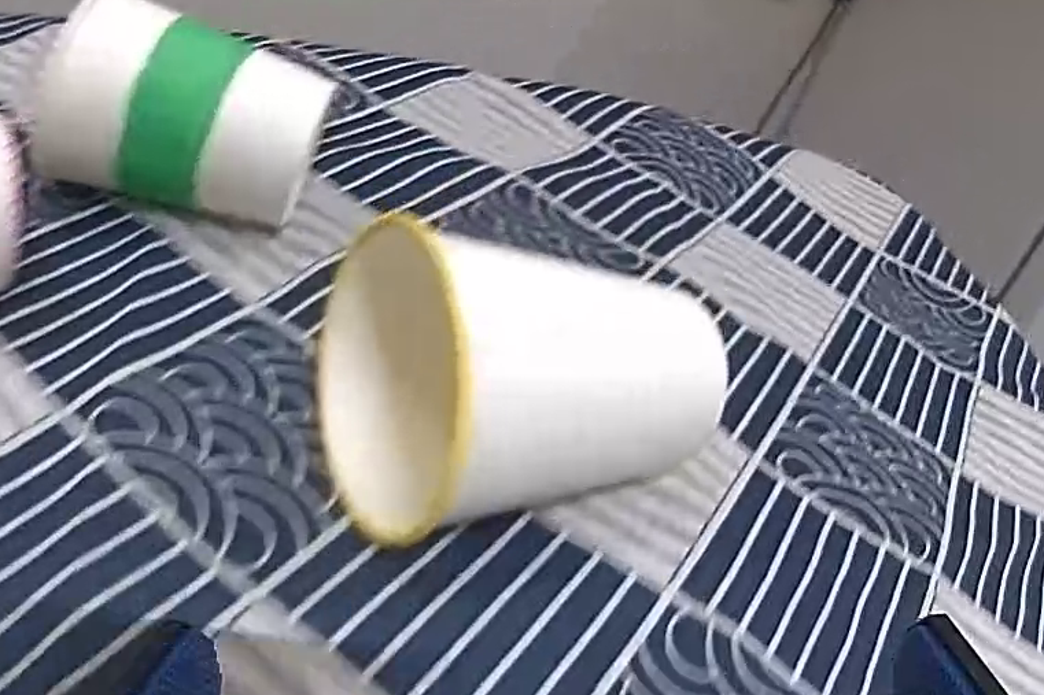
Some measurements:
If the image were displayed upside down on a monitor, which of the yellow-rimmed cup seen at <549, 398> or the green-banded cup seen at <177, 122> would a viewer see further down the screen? the green-banded cup
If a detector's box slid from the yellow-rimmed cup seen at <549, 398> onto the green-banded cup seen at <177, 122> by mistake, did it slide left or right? left
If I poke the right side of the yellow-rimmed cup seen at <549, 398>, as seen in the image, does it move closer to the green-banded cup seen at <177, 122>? yes
